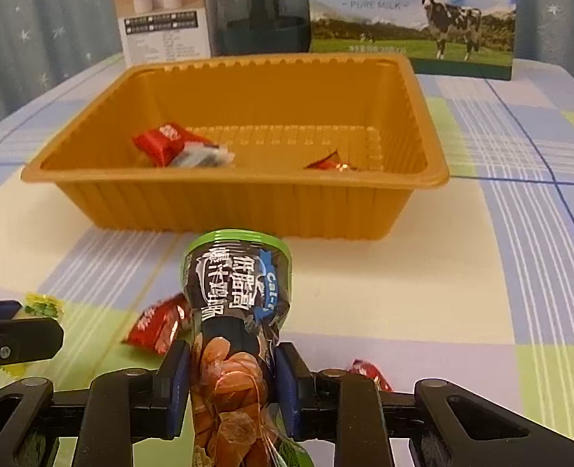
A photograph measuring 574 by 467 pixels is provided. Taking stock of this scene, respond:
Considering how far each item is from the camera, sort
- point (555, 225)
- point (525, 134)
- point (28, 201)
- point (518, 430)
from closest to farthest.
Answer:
1. point (518, 430)
2. point (555, 225)
3. point (28, 201)
4. point (525, 134)

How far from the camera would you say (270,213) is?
0.946 ft

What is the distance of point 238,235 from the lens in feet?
0.57

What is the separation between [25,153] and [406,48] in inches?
19.22

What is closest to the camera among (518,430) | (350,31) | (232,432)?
(518,430)

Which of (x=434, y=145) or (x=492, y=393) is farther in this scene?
(x=434, y=145)

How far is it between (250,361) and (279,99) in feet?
1.10

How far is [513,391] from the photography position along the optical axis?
0.660 feet

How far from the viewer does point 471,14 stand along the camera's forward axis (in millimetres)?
511

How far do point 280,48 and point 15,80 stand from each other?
761mm

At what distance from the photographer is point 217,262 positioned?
0.542 ft

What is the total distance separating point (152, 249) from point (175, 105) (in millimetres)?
191

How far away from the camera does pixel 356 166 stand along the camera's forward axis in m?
0.37

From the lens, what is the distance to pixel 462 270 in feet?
0.90

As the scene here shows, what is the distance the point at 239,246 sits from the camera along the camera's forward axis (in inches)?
6.70

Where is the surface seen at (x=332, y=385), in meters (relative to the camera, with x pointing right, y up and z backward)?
(0.010, -0.033, -0.096)

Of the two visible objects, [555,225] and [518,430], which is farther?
[555,225]

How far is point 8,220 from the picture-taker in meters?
0.35

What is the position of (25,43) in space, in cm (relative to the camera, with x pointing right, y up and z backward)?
(-57.6, 43.5, -84.9)

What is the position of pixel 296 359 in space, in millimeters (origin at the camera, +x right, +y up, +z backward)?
(3, -34, -120)

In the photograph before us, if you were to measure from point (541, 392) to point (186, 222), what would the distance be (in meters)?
0.24

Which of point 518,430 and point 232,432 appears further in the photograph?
point 232,432

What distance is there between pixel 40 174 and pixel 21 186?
14.8 cm
